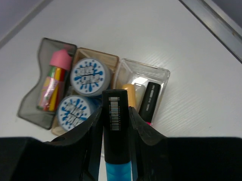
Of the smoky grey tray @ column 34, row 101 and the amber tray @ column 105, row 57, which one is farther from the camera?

The more distant is the smoky grey tray.

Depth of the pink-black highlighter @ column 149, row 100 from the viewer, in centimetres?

About 26.8 centimetres from the camera.

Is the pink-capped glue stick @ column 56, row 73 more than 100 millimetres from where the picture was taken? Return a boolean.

True

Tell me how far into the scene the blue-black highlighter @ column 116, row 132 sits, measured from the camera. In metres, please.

It's about 0.135 metres away.

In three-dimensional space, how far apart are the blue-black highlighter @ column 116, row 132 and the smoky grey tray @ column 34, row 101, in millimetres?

Approximately 228 millimetres.

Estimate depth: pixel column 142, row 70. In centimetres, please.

Somewhere near 26.6 centimetres.

